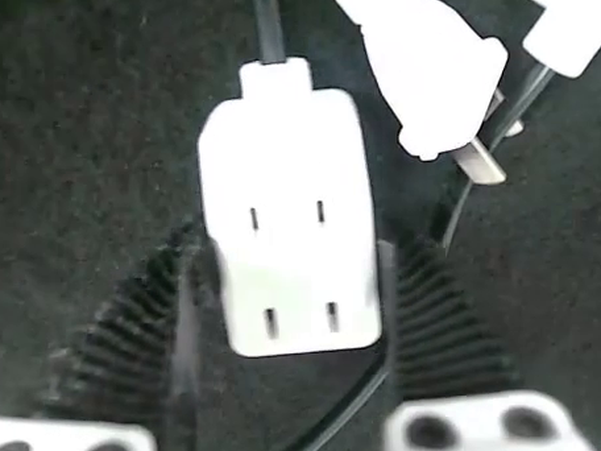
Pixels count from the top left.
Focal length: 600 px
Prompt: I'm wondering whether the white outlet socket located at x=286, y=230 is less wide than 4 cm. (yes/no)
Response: yes

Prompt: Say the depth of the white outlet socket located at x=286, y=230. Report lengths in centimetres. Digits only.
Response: 10.4

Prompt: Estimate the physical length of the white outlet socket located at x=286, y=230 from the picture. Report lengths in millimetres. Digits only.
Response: 54

